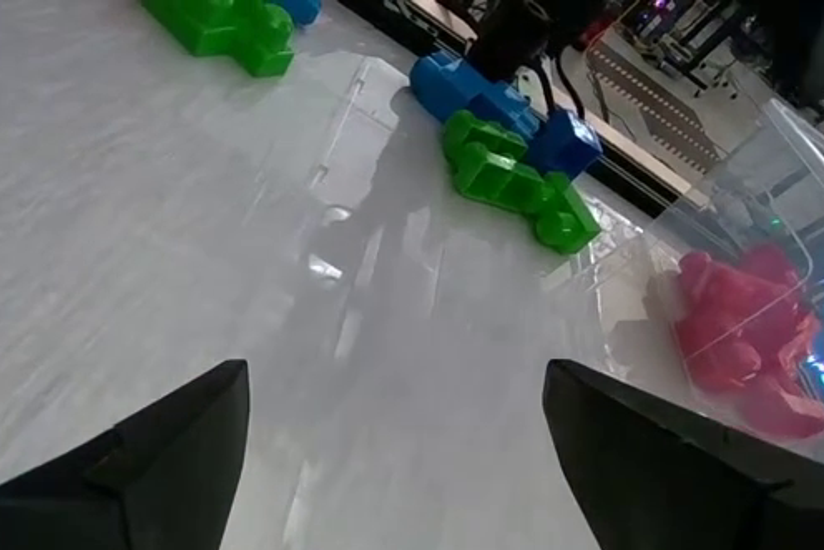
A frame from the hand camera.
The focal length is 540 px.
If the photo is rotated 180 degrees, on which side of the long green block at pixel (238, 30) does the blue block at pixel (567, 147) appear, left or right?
left
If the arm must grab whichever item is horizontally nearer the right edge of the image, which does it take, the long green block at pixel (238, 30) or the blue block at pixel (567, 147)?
the blue block
